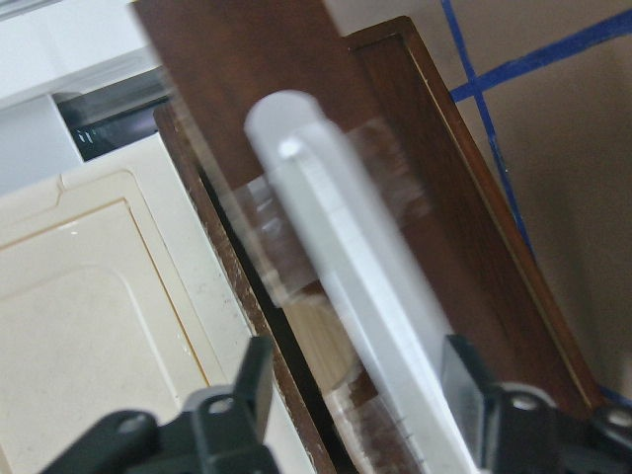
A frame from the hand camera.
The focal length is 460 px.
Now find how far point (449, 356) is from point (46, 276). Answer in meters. I get 0.271 meters.
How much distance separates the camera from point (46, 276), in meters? 0.297 meters from the camera.
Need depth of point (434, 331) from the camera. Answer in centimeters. Looks like 15.6 centimeters.
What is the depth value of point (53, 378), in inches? Point (53, 378) sits about 11.5 inches away.
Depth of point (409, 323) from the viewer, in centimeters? 15.6 centimeters or so.
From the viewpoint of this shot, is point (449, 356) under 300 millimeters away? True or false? true
